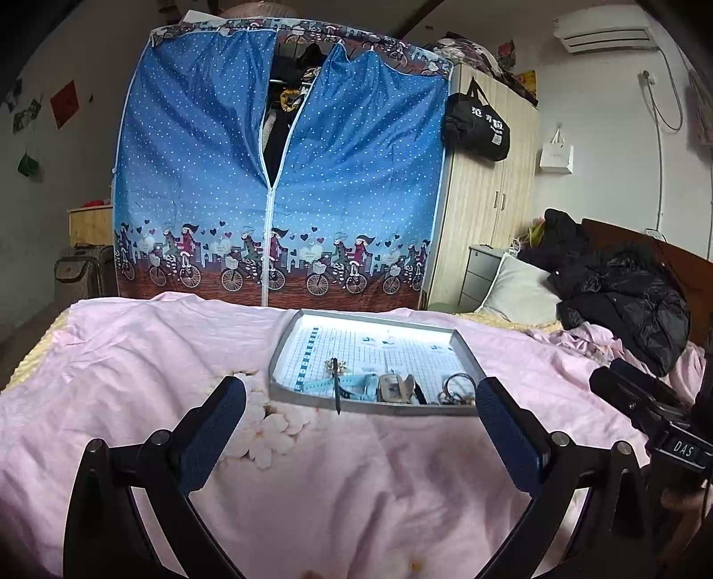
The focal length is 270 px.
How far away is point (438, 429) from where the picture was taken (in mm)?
343

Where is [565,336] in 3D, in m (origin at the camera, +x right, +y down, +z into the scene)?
(0.639, 0.111, 0.663)

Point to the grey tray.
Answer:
[285, 352]

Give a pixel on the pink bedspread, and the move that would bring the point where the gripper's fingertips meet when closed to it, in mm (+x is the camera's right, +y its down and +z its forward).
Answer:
(134, 356), offset (-337, 50, 173)

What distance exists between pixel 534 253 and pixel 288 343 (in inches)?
43.82

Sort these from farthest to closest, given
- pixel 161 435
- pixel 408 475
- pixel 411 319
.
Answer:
pixel 411 319 → pixel 408 475 → pixel 161 435

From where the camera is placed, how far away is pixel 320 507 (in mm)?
210

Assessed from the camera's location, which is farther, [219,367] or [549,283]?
[549,283]

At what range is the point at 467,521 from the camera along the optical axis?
0.197 m

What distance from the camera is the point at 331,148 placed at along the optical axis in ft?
3.320

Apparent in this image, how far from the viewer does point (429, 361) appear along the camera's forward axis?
508 millimetres

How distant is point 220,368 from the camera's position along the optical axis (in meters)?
0.380

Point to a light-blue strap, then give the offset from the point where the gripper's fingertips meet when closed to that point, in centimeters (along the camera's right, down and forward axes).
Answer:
(352, 382), offset (-0.8, 9.0, 27.3)

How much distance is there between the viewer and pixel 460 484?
0.249 metres

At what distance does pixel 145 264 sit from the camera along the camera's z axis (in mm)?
909

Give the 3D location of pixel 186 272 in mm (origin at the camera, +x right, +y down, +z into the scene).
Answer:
(-714, -117, 976)

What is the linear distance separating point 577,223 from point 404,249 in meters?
0.947

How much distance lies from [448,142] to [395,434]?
4.163ft

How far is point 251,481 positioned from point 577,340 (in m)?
0.898
